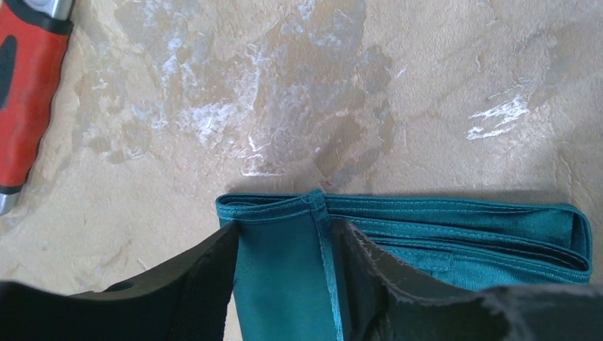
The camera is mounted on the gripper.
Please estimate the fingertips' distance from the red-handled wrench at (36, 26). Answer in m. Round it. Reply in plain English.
Measured from the fingertips, the red-handled wrench at (36, 26) is 0.15m away.
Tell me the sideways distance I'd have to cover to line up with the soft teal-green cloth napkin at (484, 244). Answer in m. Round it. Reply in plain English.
The horizontal offset in the image from the tool tip to the soft teal-green cloth napkin at (484, 244) is 0.09m to the right.
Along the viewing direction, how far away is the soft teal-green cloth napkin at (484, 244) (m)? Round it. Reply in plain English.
Along the camera's viewing axis, the soft teal-green cloth napkin at (484, 244) is 0.14m out.
